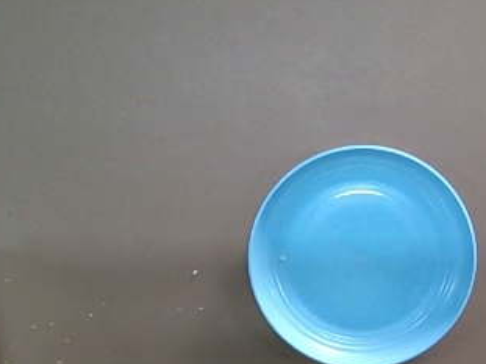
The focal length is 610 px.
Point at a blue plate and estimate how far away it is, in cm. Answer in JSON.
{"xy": [361, 256], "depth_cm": 54.4}
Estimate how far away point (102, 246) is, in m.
0.54
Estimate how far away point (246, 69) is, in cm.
52.5
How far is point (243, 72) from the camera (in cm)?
52.5
